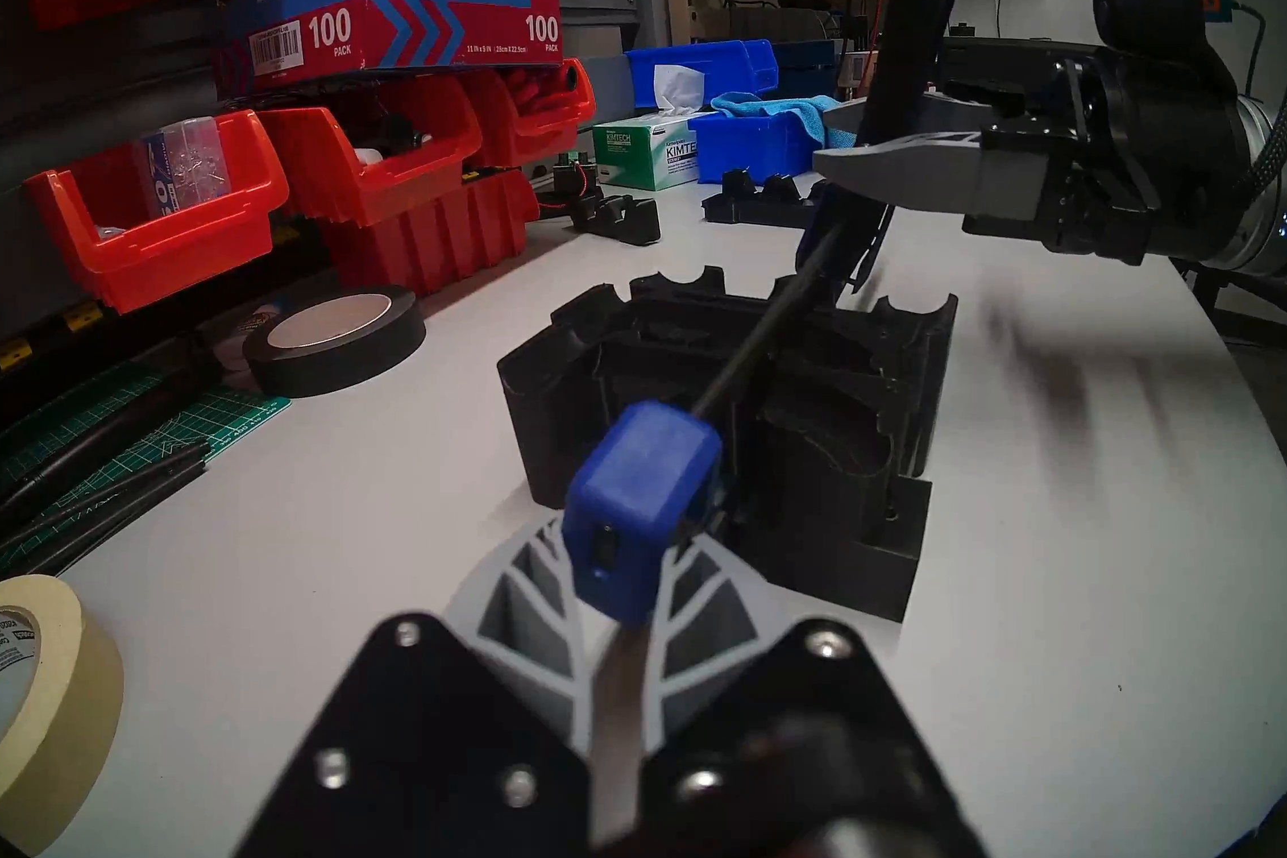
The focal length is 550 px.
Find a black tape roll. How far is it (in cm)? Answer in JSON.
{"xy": [334, 339], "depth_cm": 30.7}
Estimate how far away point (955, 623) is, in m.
0.14
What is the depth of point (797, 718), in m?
0.06
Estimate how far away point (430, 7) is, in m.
0.28
